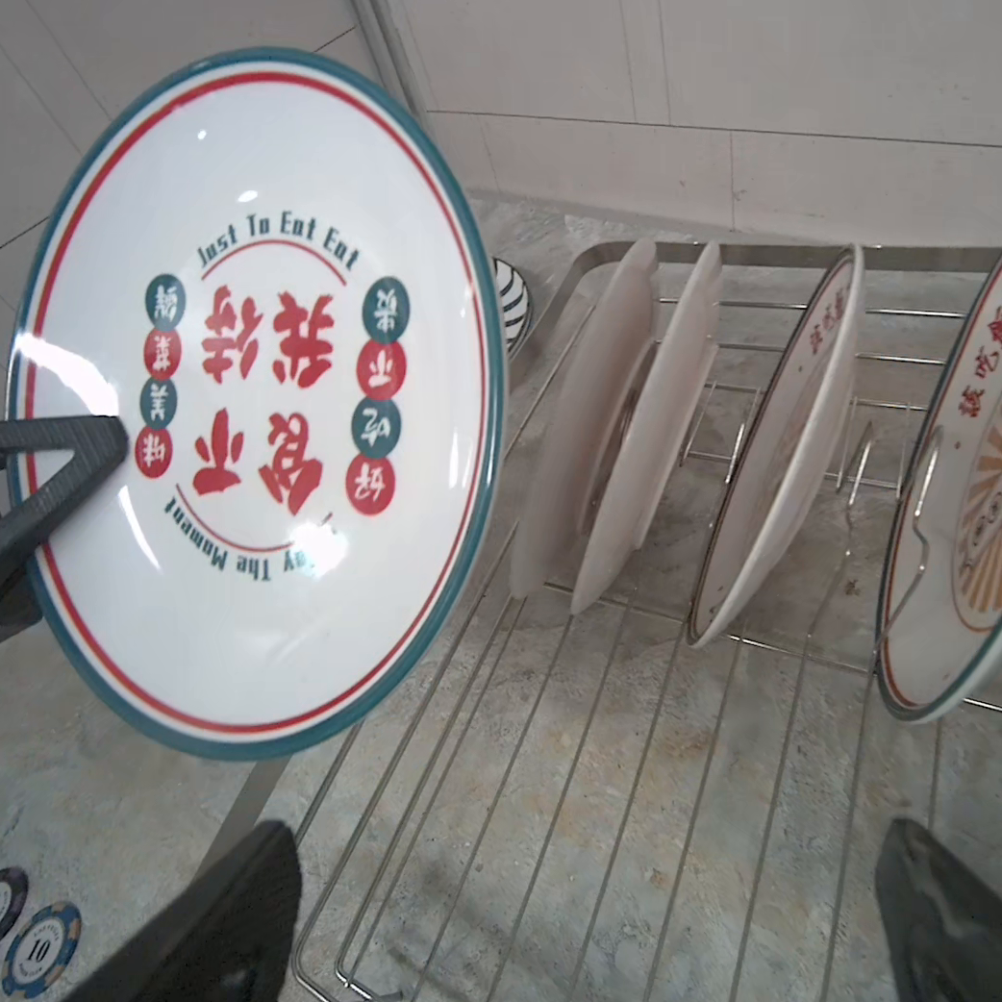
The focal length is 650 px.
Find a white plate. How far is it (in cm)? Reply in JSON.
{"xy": [260, 388], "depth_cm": 21.3}
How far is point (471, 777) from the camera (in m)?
0.344
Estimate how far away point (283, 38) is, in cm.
65.0
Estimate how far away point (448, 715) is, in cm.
36.9
